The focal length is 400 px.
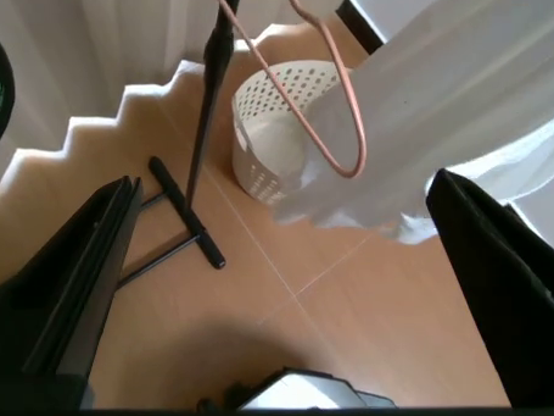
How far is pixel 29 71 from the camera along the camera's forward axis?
860 mm

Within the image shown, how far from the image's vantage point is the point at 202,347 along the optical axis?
112.3 cm

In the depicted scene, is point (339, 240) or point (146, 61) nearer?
point (146, 61)

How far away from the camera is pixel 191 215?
1.20m

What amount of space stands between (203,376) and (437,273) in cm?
86.3

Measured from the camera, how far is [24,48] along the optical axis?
0.81 meters

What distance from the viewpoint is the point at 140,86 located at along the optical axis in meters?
1.27

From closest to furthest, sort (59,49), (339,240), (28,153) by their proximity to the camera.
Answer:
(59,49) → (28,153) → (339,240)

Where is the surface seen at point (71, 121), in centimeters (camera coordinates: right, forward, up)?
(-62.7, 116.3, 26.2)

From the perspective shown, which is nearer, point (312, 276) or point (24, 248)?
point (24, 248)

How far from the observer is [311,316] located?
124.6 centimetres

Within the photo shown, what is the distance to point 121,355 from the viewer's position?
1.05m

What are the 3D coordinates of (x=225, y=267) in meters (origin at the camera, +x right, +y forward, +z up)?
(-0.161, 1.208, -0.183)

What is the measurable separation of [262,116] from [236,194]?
0.895 feet

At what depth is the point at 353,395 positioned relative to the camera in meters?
0.95

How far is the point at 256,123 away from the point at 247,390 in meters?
0.82

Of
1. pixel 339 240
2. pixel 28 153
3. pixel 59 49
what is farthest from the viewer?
pixel 339 240

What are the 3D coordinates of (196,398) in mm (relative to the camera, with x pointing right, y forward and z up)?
(-223, 1075, -521)

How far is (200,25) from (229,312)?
2.785 ft

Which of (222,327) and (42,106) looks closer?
(42,106)

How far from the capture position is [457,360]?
1.35 metres

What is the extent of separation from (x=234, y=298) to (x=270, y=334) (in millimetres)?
155

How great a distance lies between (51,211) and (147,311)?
1.298 ft
